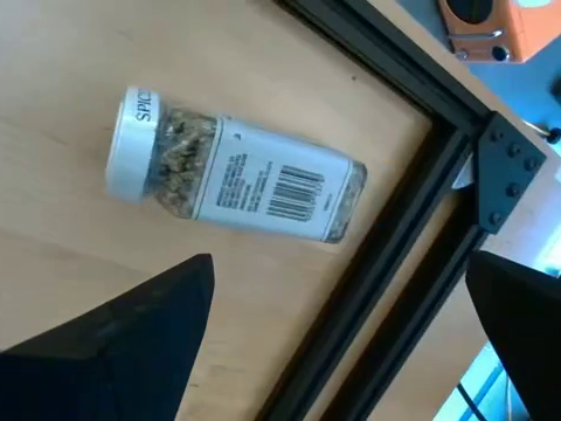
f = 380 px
The white-capped jar at (234, 181) and pixel (560, 221): distance? Use centimetres. Digits only.
28.5
Pixel (205, 212) and the black frame rail at (400, 306): distance? Use centimetres. Digits only.
17.0
Pixel (310, 388) and pixel (7, 222): distance? Use centimetres. Digits only.
19.7
Pixel (158, 129) and pixel (526, 332): distance? Use centimetres. Digits only.
13.0
Find the distance between the black frame rail at (400, 306) and the camera. Use centimetres. Digits only.
26.2
Is it the case that the white-capped jar at (234, 181) is closer to the camera than pixel (526, 332)? Answer yes or no.
No
What's the range from the camera to pixel (7, 222)? Use centimetres. Digits only.
17.6
